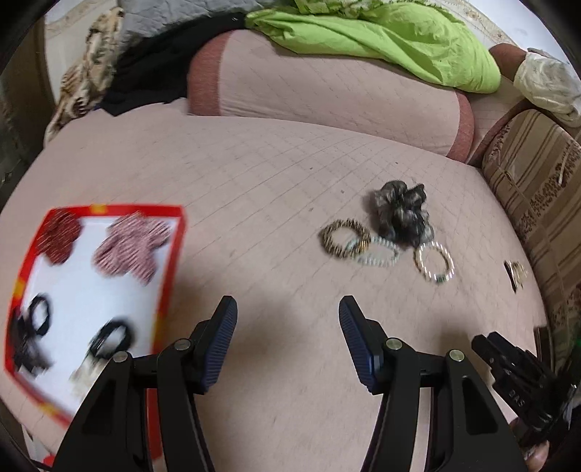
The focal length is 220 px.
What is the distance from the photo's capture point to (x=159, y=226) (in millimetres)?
202

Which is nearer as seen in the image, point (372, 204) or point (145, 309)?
point (145, 309)

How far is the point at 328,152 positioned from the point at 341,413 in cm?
38.2

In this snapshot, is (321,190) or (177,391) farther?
(321,190)

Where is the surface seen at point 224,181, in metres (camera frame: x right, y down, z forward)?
(-0.091, -0.087, 0.298)

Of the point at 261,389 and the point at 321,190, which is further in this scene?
the point at 321,190

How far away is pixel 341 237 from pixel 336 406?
191 millimetres

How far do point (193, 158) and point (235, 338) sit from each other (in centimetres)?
28.4

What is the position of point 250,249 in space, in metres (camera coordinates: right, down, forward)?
(-0.042, 0.007, 0.244)

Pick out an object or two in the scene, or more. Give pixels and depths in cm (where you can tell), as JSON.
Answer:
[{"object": "dark grey scrunchie", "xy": [401, 212], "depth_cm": 24.8}, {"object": "green blanket", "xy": [381, 40]}, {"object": "green bead", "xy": [434, 263], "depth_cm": 26.5}, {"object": "pale bead bracelet", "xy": [377, 252]}, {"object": "brown beaded bracelet", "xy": [342, 237]}, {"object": "pink bolster", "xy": [326, 90], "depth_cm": 40.6}]

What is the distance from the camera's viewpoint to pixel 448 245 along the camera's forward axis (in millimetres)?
285

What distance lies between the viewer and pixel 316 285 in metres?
0.230

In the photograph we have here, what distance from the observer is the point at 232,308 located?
0.110 m

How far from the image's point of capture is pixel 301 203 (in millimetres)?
292

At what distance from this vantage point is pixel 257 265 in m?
0.234

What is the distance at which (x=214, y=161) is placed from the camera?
322 mm

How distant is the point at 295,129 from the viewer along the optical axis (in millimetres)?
414
